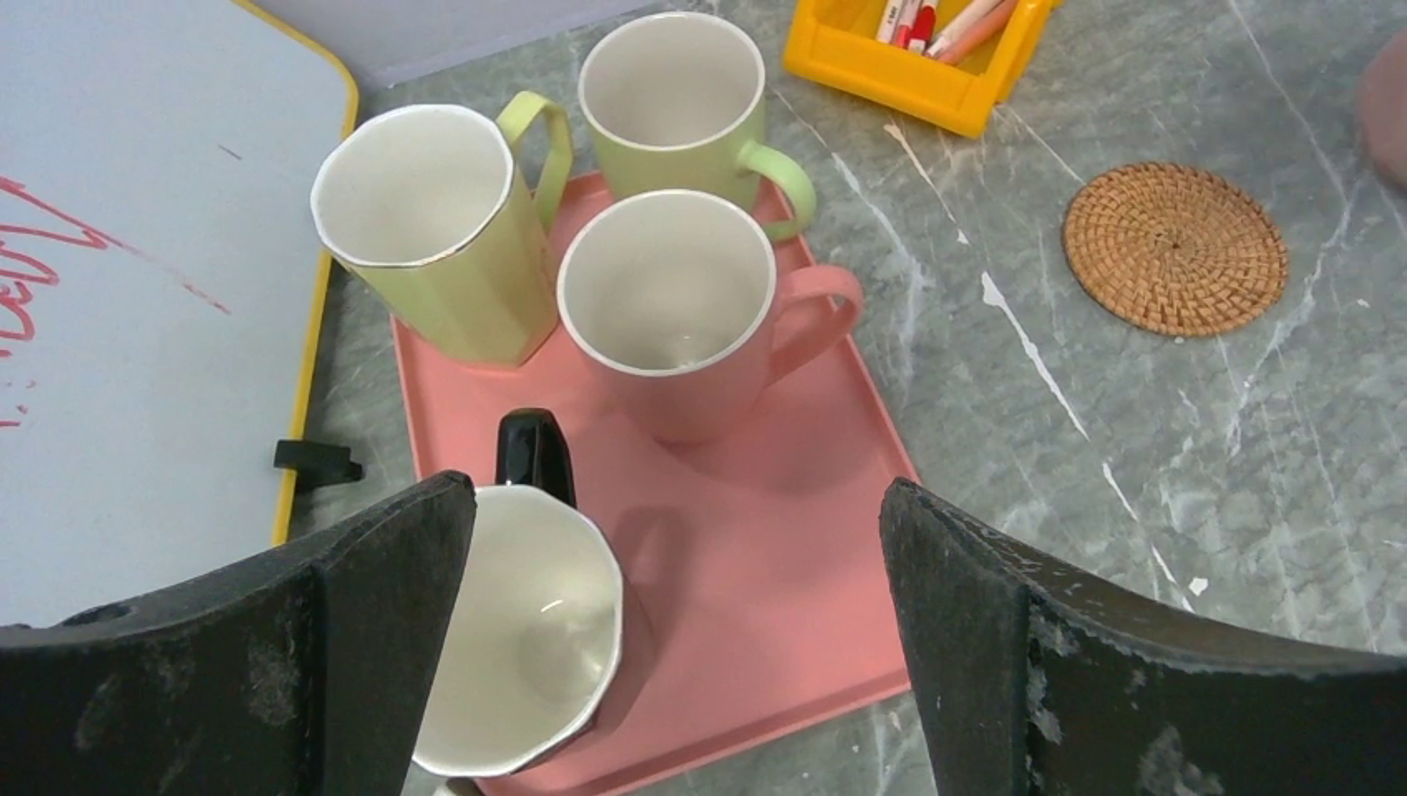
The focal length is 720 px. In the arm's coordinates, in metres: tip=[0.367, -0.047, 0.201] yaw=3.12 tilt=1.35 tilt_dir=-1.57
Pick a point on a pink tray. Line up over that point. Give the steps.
Pink tray: pixel (740, 518)
Where the gripper would land: (724, 629)
Error right in the picture ~ 0.008 m
Error up in the picture ~ 0.049 m
Picture right, in the arm's axes = (cos(yaw), sin(yaw)) = (cos(3.12), sin(3.12)) = (-1.000, 0.022)
Picture up, in the arm's axes = (-sin(yaw), cos(yaw)) = (-0.022, -1.000)
Move = error right * picture right + error up * picture up = 0.008 * (-1.000, 0.022) + 0.049 * (-0.022, -1.000) = (-0.009, -0.049) m
Goal = tip + move = (0.367, -0.047) + (-0.009, -0.049) = (0.358, -0.096) m
Length of the move = sqrt((-0.009)**2 + (-0.049)**2) = 0.050 m
Lined up before moving (within 0.02 m)? 0.050 >= 0.02, so no
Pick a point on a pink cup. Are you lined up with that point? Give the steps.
Pink cup: pixel (676, 297)
Where the gripper would land: (724, 629)
Error right in the picture ~ -0.018 m
Error up in the picture ~ 0.138 m
Picture right, in the arm's axes = (cos(yaw), sin(yaw)) = (cos(3.12), sin(3.12)) = (-1.000, 0.022)
Picture up, in the arm's axes = (-sin(yaw), cos(yaw)) = (-0.022, -1.000)
Move = error right * picture right + error up * picture up = -0.018 * (-1.000, 0.022) + 0.138 * (-0.022, -1.000) = (0.015, -0.138) m
Goal = tip + move = (0.367, -0.047) + (0.015, -0.138) = (0.382, -0.185) m
Length of the move = sqrt(0.015**2 + (-0.138)**2) = 0.139 m
Lined up (within 0.02 m)? 0.139 >= 0.02, so no
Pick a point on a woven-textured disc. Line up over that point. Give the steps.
Woven-textured disc: pixel (1175, 247)
Where the gripper would land: (724, 629)
Error right in the picture ~ 0.236 m
Error up in the picture ~ 0.188 m
Picture right, in the arm's axes = (cos(yaw), sin(yaw)) = (cos(3.12), sin(3.12)) = (-1.000, 0.022)
Picture up, in the arm's axes = (-sin(yaw), cos(yaw)) = (-0.022, -1.000)
Move = error right * picture right + error up * picture up = 0.236 * (-1.000, 0.022) + 0.188 * (-0.022, -1.000) = (-0.240, -0.183) m
Goal = tip + move = (0.367, -0.047) + (-0.240, -0.183) = (0.127, -0.230) m
Length of the move = sqrt((-0.240)**2 + (-0.183)**2) = 0.302 m
Lined up before moving (within 0.02 m)? 0.302 >= 0.02, so no
